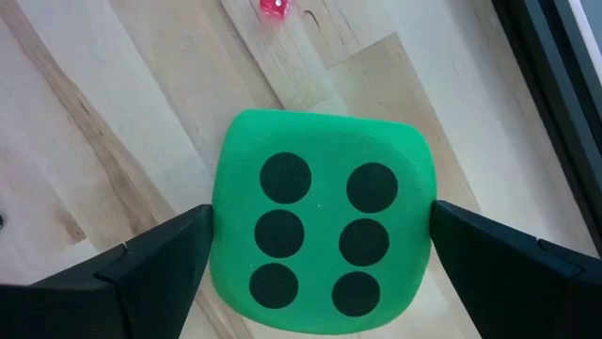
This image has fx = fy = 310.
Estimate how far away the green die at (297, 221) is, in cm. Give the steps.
Physical size ≈ 7.3 cm
Edge pixels: (214, 212), (428, 236)
Size in pixels = √((428 - 214)² + (236 - 212)²) = 215 px
Distance = focal length · physical size / size in pixels = 310 · 7.3 / 215 = 10.5 cm
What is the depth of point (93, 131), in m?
0.177
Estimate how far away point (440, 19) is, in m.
0.166
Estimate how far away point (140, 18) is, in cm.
16.7
